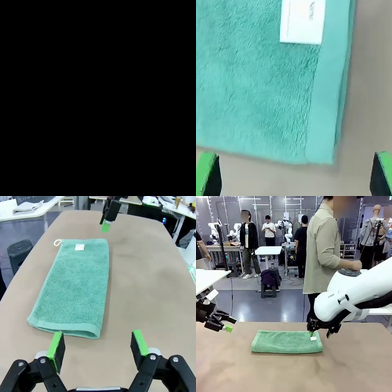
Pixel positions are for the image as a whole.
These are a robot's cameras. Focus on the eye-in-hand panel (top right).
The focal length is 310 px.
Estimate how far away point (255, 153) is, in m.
0.241
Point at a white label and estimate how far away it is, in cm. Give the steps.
Position in the image: (304, 21)
Opposite edges: (281, 19), (324, 21)
Span in the image = sqrt((324 - 281)^2 + (21 - 19)^2) = 43 px
True span: about 3.1 cm
Depth = focal length * true span / span in the image = 310 * 3.1 / 43 = 22.3 cm
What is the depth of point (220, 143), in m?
0.246
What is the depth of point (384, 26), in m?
0.213
